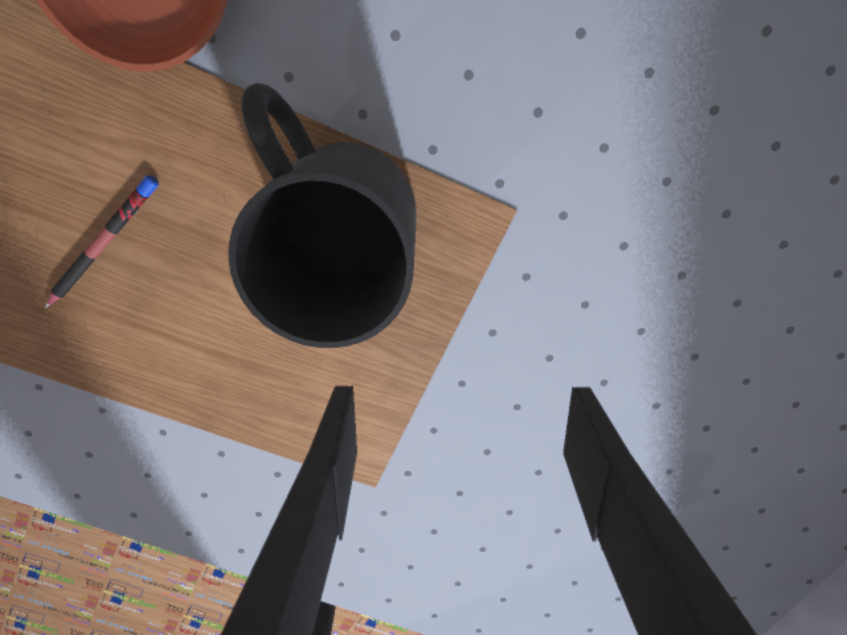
* **distance, fingertips to the pen at pixel (103, 238):** 10.0 in
* **the mug at pixel (322, 234) side relative to gripper (left/right):** left
* **sideways and up-down fingertip shift to the surface at (53, 446):** left by 10.4 in, down by 5.9 in
